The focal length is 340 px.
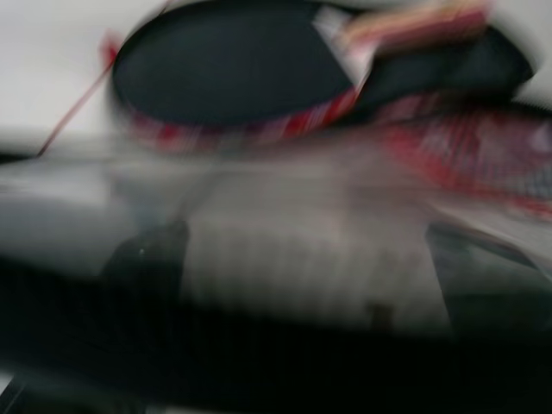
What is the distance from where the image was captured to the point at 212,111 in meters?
0.200

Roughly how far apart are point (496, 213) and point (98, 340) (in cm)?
16.5

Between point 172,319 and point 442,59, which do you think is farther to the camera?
point 442,59

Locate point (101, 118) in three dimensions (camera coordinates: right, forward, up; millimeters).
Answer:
(-111, 216, 58)

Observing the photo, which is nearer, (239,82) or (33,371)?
(33,371)

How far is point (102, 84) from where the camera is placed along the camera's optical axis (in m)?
0.236

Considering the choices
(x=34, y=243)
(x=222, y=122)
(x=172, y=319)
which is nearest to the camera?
(x=172, y=319)

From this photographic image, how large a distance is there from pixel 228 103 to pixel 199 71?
3.9 centimetres

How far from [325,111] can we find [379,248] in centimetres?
8.7

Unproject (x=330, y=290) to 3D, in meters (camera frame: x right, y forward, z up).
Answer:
(0.023, 0.139, -0.033)

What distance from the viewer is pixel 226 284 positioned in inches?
5.63

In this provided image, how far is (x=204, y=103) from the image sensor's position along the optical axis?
20.4cm

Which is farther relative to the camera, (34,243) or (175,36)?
(175,36)

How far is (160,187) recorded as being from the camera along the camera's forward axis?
0.521 ft

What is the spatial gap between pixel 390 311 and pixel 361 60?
16.0 cm

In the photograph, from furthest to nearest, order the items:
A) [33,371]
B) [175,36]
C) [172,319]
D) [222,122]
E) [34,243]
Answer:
[175,36] → [222,122] → [34,243] → [172,319] → [33,371]

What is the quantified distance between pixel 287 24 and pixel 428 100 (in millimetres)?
132

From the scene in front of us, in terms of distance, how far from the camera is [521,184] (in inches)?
5.86

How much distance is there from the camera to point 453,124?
0.153 m

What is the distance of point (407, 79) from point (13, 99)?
0.858ft

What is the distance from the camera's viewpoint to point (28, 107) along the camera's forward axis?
22.7 centimetres

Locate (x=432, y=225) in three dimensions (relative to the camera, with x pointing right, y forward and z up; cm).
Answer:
(7.0, 15.1, -0.8)

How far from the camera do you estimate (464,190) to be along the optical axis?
0.153 meters
